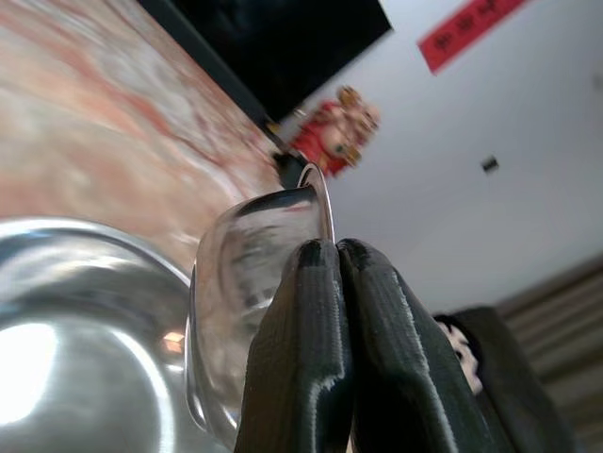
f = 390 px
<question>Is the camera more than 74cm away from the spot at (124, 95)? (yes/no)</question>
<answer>no</answer>
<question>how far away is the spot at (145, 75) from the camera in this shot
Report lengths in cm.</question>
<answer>51.2cm or so.</answer>
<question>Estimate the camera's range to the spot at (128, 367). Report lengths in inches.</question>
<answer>The spot at (128, 367) sits about 7.8in away.</answer>
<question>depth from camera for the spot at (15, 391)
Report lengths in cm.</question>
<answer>Somewhere near 15.5cm.</answer>
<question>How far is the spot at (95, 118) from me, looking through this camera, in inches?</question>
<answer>I'd estimate 13.8in.</answer>
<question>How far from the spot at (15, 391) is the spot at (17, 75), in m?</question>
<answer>Close to 0.259m.</answer>
